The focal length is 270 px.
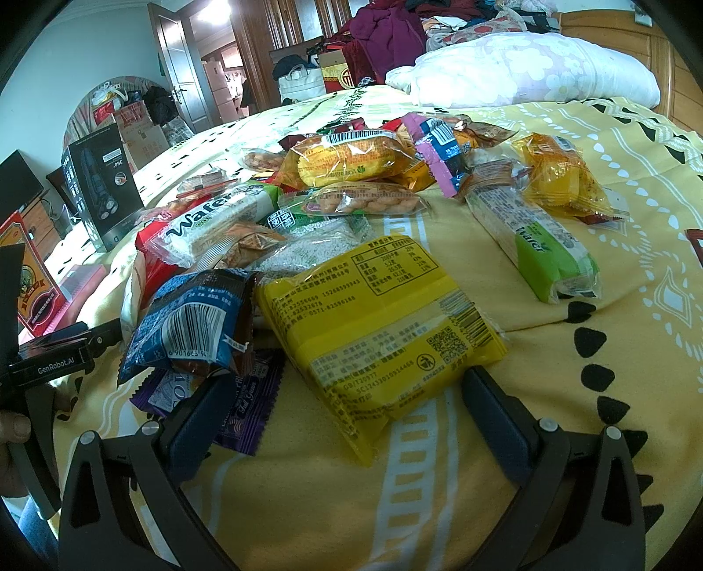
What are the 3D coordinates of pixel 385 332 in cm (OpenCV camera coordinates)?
(1.2, 1.3, 9.1)

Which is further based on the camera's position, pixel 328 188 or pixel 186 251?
pixel 328 188

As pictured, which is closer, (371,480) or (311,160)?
(371,480)

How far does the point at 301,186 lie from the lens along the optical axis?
0.201 meters

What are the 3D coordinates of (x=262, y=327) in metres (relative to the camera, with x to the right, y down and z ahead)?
(-0.040, 0.015, 0.117)

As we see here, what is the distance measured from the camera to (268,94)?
1562mm

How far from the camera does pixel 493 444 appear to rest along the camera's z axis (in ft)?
0.220

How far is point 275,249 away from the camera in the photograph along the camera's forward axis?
0.149 m

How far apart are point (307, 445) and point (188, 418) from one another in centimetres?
4.2

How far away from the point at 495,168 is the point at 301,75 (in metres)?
1.752

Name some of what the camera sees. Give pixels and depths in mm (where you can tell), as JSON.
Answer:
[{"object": "purple wrapper", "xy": [246, 413], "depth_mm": 93}, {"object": "green wafer pack", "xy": [535, 237], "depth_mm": 114}, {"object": "pillow", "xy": [522, 70]}, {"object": "blue packet", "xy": [193, 320], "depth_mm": 81}, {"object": "flat yellow pack", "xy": [374, 316], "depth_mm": 95}]

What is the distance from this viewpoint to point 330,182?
7.56 inches

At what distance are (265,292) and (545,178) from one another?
185 mm

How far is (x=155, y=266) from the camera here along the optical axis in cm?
15.9

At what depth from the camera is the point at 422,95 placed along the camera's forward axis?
0.461 metres

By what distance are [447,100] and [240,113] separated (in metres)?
4.994

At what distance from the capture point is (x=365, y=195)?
17.3 cm

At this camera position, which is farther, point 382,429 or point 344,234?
point 344,234
